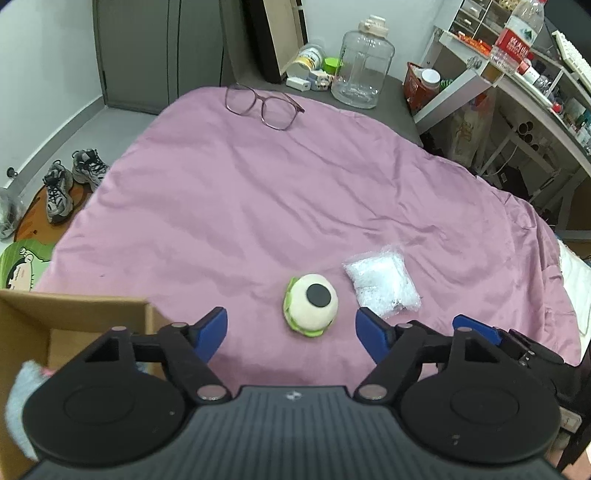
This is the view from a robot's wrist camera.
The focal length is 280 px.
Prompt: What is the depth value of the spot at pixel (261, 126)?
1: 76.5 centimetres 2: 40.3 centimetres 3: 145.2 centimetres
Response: 2

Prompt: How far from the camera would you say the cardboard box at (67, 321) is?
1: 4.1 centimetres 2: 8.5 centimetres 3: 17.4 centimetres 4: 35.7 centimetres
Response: 3

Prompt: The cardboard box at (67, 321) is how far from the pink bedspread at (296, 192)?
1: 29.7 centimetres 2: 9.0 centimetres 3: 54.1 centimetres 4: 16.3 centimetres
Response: 1

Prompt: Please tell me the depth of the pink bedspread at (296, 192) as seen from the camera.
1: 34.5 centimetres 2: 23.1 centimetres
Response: 1

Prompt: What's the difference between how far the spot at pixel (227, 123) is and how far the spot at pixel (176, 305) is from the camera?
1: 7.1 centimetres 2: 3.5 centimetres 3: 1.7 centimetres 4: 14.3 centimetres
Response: 4

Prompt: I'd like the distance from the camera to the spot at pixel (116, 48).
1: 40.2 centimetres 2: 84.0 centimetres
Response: 2

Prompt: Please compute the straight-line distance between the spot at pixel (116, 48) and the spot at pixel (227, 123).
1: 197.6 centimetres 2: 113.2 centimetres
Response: 2

